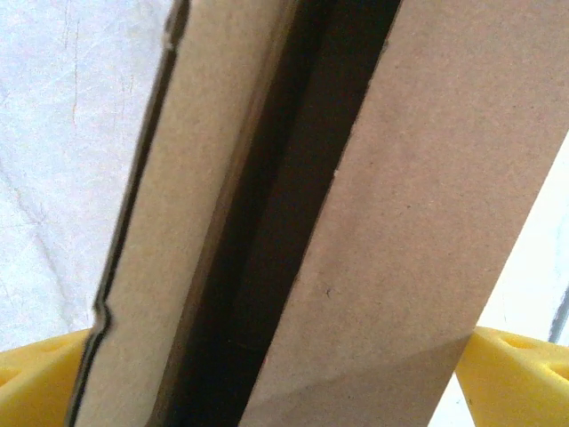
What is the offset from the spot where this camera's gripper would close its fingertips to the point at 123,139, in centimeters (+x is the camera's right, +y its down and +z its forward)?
(-10.6, -8.6, 14.2)

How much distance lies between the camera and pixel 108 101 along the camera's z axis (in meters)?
0.23

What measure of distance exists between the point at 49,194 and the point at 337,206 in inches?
9.17

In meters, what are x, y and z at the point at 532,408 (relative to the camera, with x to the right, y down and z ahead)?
(0.048, 0.037, 0.066)

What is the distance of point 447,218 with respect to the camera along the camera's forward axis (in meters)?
0.08

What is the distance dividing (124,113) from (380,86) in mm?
205

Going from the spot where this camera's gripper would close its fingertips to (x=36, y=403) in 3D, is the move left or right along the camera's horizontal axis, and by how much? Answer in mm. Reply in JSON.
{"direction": "left", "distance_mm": 47}

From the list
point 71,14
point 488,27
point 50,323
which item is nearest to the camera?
point 488,27

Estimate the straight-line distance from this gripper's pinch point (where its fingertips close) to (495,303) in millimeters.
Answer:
242

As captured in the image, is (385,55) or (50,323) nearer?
(385,55)

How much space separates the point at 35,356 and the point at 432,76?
105 mm

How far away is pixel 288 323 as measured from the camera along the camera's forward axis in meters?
0.09

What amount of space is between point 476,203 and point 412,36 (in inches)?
1.56

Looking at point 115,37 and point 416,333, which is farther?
point 115,37

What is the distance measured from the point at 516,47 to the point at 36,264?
0.954ft

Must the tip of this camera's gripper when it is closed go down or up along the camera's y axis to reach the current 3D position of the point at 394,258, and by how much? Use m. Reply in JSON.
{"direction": "up", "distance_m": 0.025}

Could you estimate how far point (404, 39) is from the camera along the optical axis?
0.07m

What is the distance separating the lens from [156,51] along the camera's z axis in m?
0.23

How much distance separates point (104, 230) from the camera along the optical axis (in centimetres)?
24.4

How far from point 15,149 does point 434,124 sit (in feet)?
0.87

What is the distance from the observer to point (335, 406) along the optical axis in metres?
0.09

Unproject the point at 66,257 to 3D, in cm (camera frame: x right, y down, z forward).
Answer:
(-15.1, 3.0, 24.6)

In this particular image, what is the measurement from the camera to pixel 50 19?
8.71 inches

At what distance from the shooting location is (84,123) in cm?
23.2

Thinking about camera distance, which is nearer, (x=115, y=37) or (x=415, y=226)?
(x=415, y=226)

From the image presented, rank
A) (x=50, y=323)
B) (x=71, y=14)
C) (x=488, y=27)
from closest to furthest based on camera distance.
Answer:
(x=488, y=27), (x=71, y=14), (x=50, y=323)

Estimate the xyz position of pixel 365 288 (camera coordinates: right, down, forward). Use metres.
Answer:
(0.021, 0.018, 0.085)
